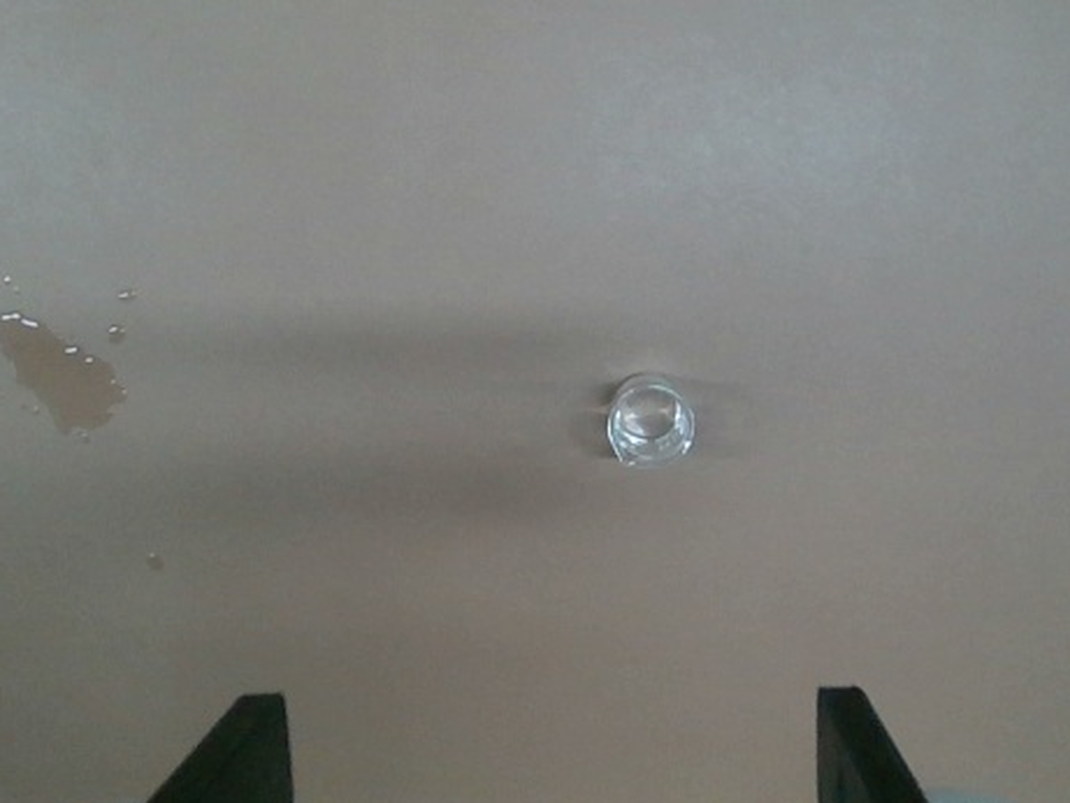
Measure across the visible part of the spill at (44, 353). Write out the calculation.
Real size ≈ 9.0 cm
Endpoints: (10, 314), (106, 421)
Apparent size = √((106 - 10)² + (421 - 314)²) = 144 px
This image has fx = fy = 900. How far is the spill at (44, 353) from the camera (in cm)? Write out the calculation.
Distance = focal length · real size / apparent size = 900 · 9.0 / 144 = 56.2 cm
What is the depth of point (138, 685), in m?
0.62
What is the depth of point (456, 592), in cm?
60.6
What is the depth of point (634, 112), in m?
0.55
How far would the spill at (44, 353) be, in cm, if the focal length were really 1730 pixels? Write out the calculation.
Distance = focal length · real size / apparent size = 1730 · 9.0 / 144 = 108.1 cm
